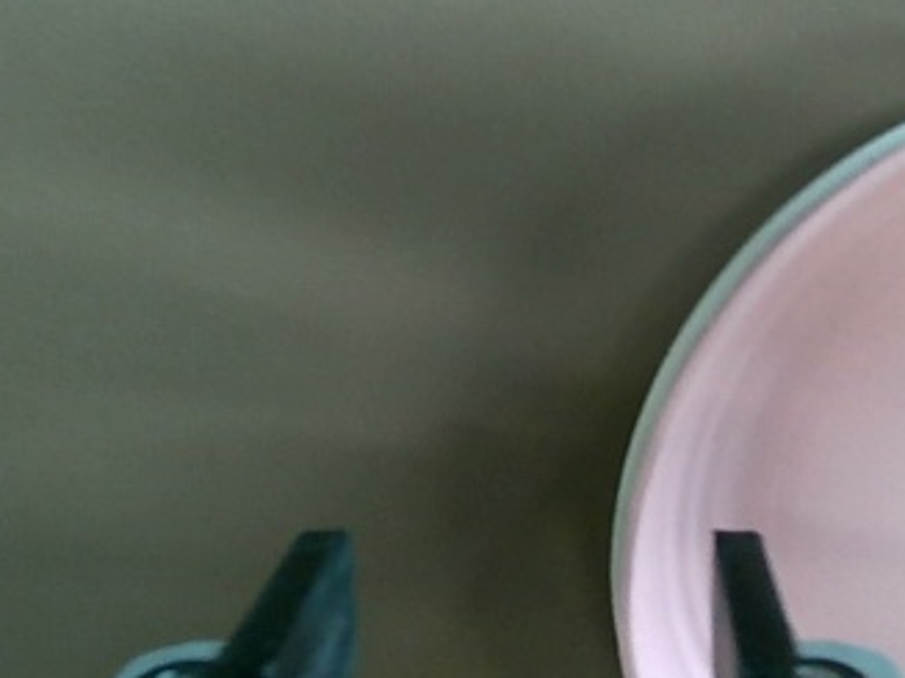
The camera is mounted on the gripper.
Checking alignment with the beige plate at x=679, y=369: does the arm go left or right?
right

Would the gripper still be short of the beige plate at x=679, y=369 after advancing 2.2 centimetres in the direction it points? (Y/N)
Y

To aim straight at the beige plate at x=679, y=369, how far up or down in the gripper's own frame should the gripper travel? Round it. Don't use digits.
two centimetres up

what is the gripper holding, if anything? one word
nothing

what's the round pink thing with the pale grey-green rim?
a plate or shallow bowl

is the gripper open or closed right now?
The gripper is open, with its fingers spread wide apart.

